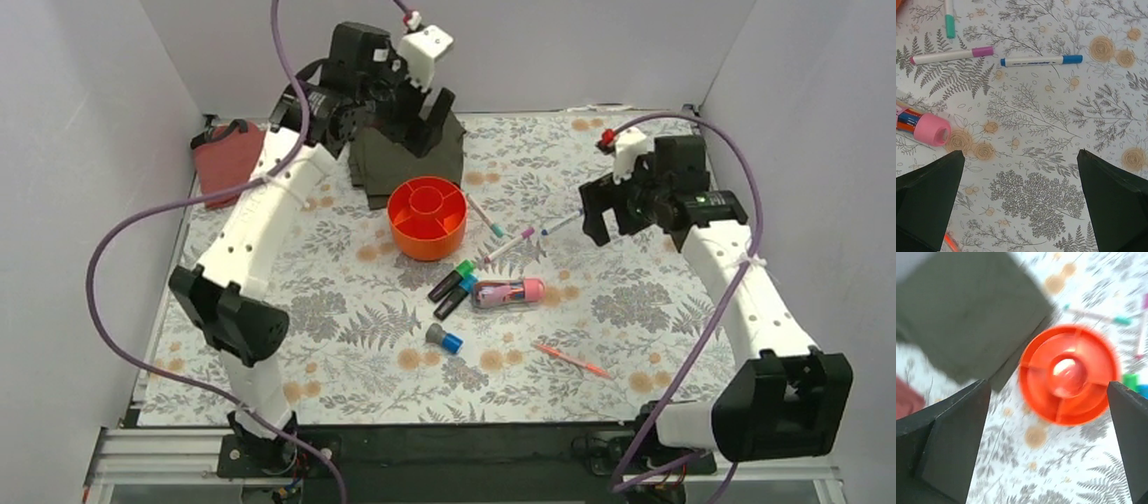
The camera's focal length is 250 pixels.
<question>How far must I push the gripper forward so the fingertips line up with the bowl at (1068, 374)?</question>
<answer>Approx. 13.8 centimetres.</answer>
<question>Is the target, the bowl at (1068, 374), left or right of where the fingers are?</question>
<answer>Right.</answer>
